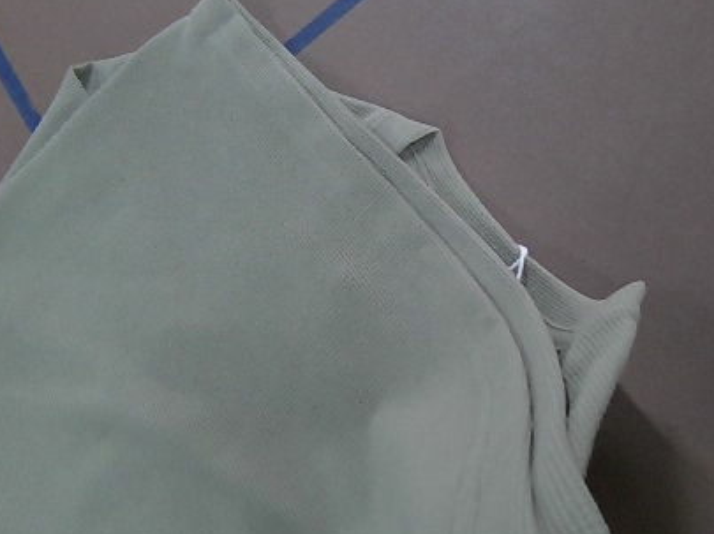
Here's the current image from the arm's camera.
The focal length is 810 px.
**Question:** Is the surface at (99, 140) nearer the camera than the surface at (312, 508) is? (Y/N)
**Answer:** N

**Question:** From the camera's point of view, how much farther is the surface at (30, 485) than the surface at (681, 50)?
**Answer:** 6.7 centimeters

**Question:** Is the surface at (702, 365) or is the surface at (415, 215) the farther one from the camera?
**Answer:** The surface at (415, 215)

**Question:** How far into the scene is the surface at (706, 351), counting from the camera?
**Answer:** 31.8 centimeters

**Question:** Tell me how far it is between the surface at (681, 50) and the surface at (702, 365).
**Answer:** 14.2 centimeters

